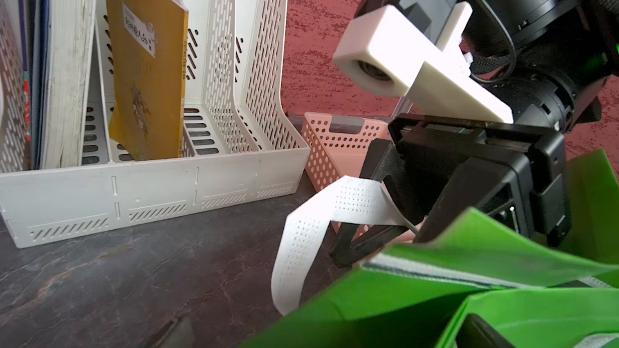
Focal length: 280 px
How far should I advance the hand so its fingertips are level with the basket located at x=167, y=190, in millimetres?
Around 217 mm
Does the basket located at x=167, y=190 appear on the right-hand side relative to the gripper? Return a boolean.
False
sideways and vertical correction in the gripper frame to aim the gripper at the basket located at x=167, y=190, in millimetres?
Left: 183 mm / down: 75 mm
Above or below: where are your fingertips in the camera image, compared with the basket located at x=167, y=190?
Below
